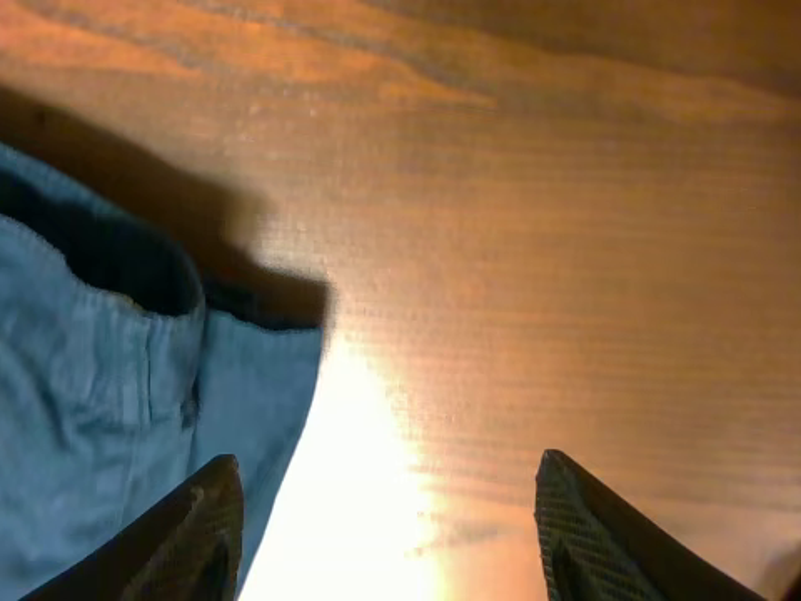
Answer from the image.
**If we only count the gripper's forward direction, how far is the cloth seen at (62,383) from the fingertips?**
4.1 inches.

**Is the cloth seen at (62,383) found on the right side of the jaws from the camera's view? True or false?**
False.

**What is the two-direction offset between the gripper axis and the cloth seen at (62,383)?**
Left by 5.0 inches, down by 1.8 inches.

